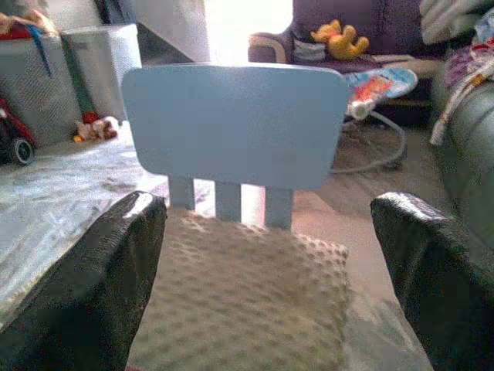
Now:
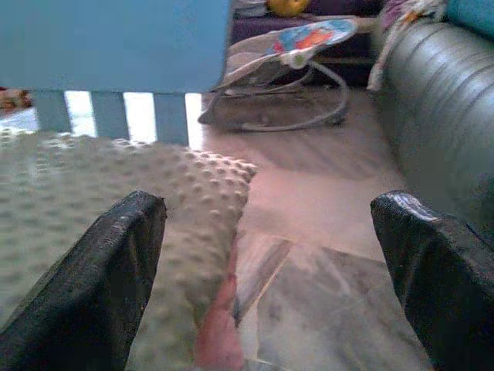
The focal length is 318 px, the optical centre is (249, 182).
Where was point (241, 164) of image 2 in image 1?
[338, 249]
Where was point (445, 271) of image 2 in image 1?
on the gripper
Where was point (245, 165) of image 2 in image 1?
[340, 251]
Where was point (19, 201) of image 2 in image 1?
[191, 285]
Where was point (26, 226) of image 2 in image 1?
[203, 309]
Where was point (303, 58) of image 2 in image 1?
[365, 109]
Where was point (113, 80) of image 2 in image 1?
[235, 174]
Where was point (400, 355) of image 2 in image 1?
out of view
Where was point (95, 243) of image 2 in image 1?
on the gripper
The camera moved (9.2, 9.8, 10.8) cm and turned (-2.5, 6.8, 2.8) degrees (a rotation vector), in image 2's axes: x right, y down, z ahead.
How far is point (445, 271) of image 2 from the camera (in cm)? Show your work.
Same point in image 1: it moves with the camera, so can't triangulate
Estimated depth ≈ 6.8 cm
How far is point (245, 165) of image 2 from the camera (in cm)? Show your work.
Same point in image 1: (340, 251)
Lens distortion: small
Without the rotation = (340, 251) rotated by (2.5, -6.8, -2.8) degrees = (303, 232)
Shift in y = 232 - 165 = 67 px
Pixels from centre = 232 - 182 = 50 px
Depth = (focal length · move down - pixels from centre · move ahead) / shift = (318 · 9.8 - 50 · 10.8) / 67 = (3116.4 - 540) / 67 = 2576.4 / 67 = 38.5 cm
